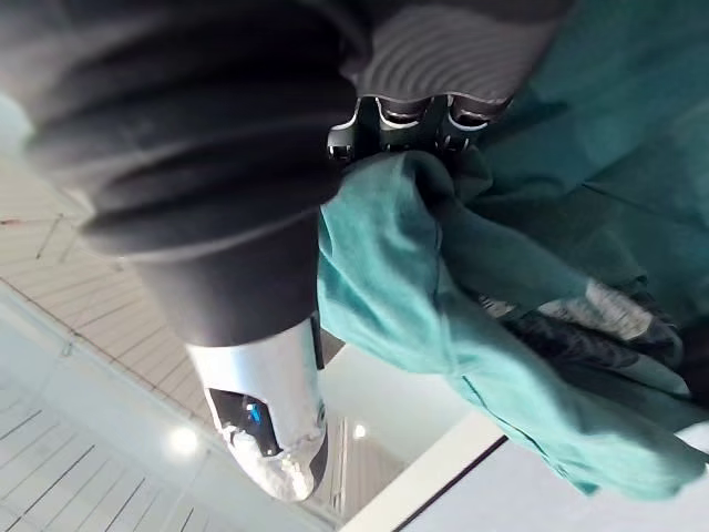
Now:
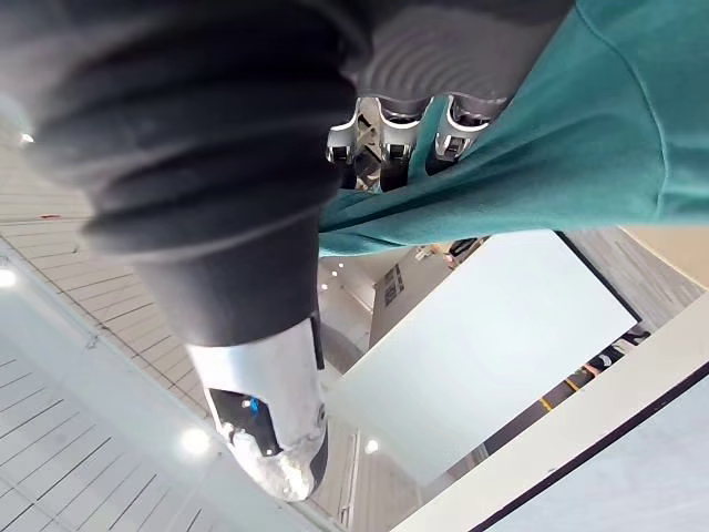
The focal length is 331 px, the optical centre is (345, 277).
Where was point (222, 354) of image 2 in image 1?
on the gripper
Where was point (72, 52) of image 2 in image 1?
on the gripper
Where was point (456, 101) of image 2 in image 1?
on the gripper
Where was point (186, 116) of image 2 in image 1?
on the gripper
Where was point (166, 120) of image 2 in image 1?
on the gripper
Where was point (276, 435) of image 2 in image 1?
on the gripper
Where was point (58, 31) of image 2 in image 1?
on the gripper
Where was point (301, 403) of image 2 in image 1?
on the gripper
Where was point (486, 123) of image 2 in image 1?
on the gripper
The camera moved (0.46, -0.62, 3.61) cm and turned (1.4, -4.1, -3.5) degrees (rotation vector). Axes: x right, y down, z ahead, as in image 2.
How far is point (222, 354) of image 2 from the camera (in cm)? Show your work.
Match in image 1: it moves with the camera, so can't triangulate
Estimated depth ≈ 6.7 cm
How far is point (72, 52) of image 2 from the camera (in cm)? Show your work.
Match in image 1: it moves with the camera, so can't triangulate
Estimated depth ≈ 3.5 cm
